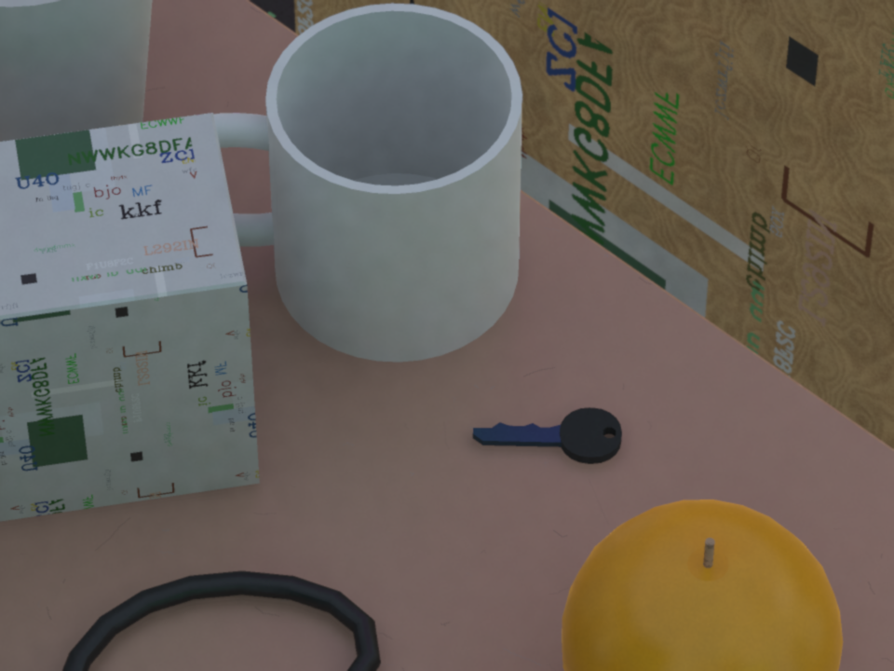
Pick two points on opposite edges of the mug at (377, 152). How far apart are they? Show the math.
True span ≈ 10.6 cm
Edge pixels: (349, 9), (418, 360)
Span in the image = √((418 − 349)² + (360 − 9)²) = 358 px
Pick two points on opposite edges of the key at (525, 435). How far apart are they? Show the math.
True span ≈ 4.3 cm
Edge pixels: (473, 435), (621, 435)
Span in the image = 621 − 473 = 148 px
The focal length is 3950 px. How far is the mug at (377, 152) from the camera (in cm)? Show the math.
Distance from the camera = focal length × true span / span in the image = 3950 × 10.6 / 358 = 117.0 cm
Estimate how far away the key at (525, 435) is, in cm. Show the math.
Distance from the camera = focal length × true span / span in the image = 3950 × 4.3 / 148 = 114.8 cm
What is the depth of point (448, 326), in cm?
116.3
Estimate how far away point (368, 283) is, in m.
1.144
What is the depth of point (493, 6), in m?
1.798
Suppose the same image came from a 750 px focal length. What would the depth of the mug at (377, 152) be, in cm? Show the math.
Distance from the camera = focal length × true span / span in the image = 750 × 10.6 / 358 = 22.2 cm
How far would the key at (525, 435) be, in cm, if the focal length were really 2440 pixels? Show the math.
Distance from the camera = focal length × true span / span in the image = 2440 × 4.3 / 148 = 70.9 cm
